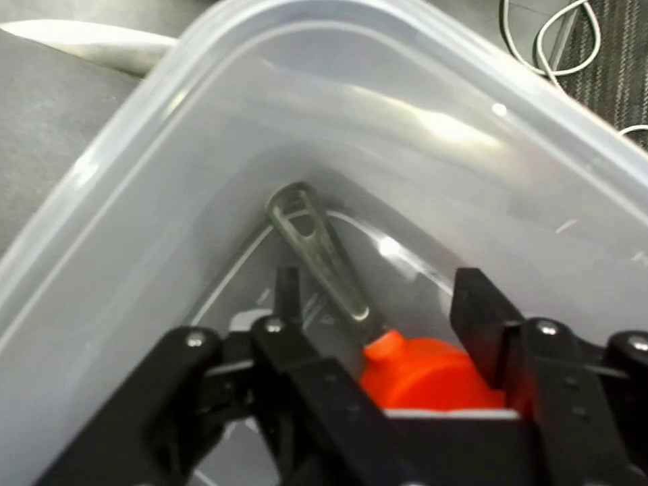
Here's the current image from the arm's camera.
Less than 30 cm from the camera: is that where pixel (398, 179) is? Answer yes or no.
yes
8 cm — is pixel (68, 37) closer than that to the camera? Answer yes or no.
no
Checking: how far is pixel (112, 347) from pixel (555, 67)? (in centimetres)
116.4
